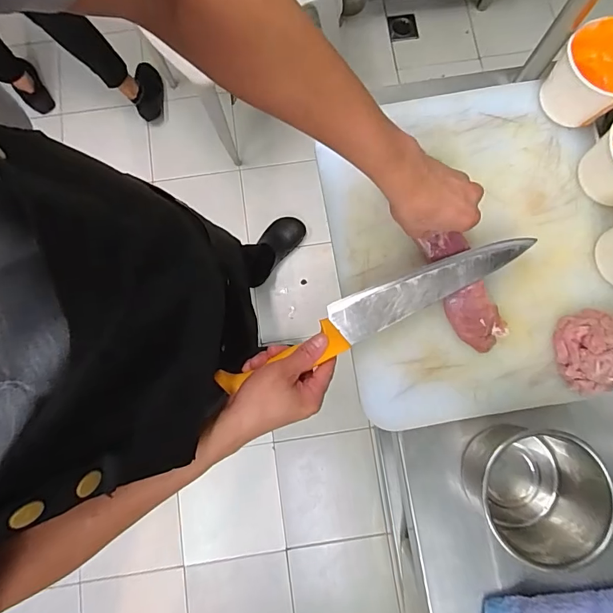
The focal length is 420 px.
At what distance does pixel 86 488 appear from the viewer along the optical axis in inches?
10.42

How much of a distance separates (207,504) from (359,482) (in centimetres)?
48.4

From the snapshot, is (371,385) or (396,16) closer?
(371,385)

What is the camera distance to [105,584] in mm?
1244

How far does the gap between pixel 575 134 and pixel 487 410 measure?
35.8 centimetres

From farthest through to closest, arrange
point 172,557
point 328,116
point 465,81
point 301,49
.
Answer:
point 172,557 → point 465,81 → point 328,116 → point 301,49

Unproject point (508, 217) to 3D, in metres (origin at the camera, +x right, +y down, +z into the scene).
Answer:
(0.244, -0.107, 0.500)

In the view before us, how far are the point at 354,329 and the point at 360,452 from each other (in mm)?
925

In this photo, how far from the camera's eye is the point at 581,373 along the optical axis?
0.444 m

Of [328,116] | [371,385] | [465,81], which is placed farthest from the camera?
[465,81]

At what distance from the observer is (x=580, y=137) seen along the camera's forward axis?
50.9cm

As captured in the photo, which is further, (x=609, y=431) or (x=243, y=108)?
(x=243, y=108)

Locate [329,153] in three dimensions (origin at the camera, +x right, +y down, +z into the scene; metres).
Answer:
(0.028, -0.187, 0.506)

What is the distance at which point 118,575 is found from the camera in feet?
4.103

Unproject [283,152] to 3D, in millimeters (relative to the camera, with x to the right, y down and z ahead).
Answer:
(-76, -523, 1403)

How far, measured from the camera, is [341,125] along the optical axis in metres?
0.315

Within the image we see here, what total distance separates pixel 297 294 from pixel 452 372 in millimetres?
895

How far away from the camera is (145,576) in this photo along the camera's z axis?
1.246 meters

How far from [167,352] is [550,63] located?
54.5 centimetres

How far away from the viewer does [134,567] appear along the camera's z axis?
4.112 feet

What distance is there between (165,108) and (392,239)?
1246mm

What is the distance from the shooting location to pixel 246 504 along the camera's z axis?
134.8 cm
